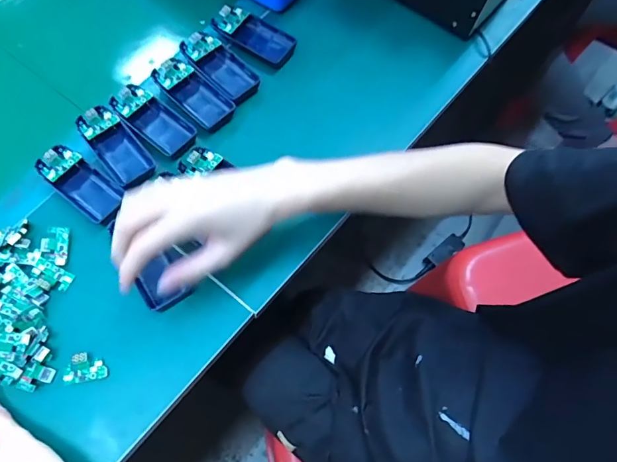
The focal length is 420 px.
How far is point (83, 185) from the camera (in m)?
0.42
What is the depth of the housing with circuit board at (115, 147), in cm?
45.0
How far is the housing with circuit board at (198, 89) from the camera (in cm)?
46.7
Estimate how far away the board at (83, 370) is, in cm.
38.6
